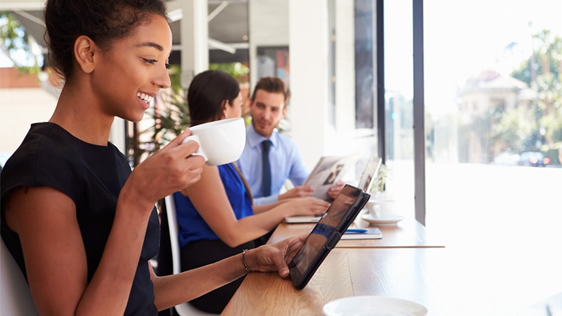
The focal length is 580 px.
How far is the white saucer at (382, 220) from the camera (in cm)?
214.8
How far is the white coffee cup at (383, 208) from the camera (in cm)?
218.8
